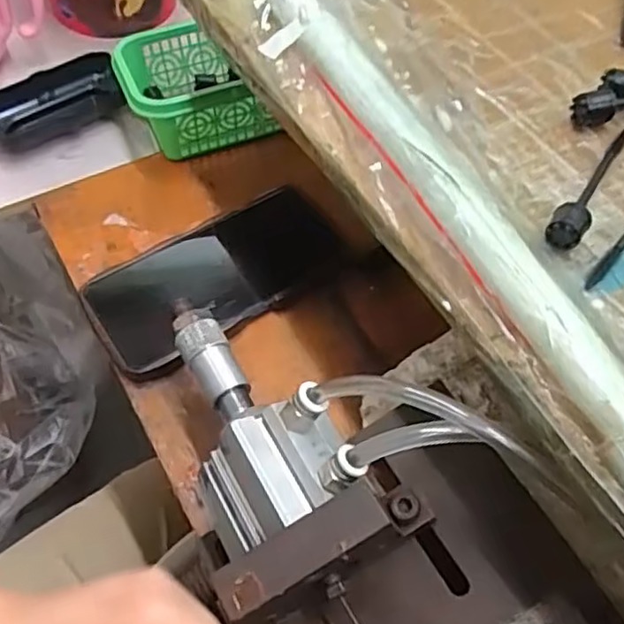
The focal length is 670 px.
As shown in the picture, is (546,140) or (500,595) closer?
(500,595)

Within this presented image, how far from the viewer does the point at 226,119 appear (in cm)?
47.7

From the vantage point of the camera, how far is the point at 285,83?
344mm

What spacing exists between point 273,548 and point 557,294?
14.3 centimetres

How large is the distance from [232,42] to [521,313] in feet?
0.724

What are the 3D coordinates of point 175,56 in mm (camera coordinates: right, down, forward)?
(-104, -193, 512)

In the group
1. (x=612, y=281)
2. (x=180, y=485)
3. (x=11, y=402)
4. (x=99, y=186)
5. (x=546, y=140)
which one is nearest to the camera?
(x=612, y=281)

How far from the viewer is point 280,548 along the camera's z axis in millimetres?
248

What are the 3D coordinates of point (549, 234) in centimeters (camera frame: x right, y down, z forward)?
(9.8, -3.2, 28.1)

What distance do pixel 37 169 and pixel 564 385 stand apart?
0.399 metres

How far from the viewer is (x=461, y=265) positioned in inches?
10.68

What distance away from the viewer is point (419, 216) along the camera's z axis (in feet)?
0.938

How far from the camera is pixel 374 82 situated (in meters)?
0.323

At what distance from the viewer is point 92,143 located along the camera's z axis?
19.88 inches

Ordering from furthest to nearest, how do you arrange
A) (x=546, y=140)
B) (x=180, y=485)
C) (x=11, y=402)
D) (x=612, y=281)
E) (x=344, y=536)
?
(x=11, y=402) → (x=180, y=485) → (x=546, y=140) → (x=612, y=281) → (x=344, y=536)

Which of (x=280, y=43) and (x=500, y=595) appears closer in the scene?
(x=500, y=595)

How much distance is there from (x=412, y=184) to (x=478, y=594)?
182 mm

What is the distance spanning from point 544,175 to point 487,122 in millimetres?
40

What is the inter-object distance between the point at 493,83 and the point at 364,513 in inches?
8.93

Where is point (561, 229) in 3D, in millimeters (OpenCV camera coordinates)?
(101, -33, 276)

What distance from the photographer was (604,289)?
275mm

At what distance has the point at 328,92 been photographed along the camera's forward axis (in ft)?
1.080

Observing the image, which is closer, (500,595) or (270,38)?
(500,595)
